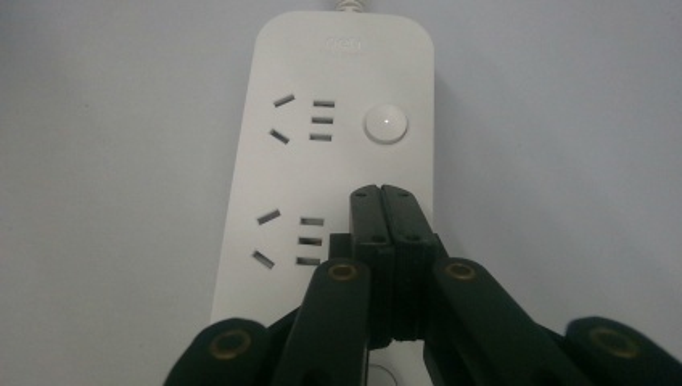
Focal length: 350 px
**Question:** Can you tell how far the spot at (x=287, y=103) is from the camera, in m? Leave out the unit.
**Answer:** 0.125

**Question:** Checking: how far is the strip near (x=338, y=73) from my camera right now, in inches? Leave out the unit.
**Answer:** 5.0

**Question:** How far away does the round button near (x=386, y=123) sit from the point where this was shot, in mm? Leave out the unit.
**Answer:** 120

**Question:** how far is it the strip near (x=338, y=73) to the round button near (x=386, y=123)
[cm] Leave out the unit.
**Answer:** 2.7

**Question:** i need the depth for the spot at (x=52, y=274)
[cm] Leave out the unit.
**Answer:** 14.1

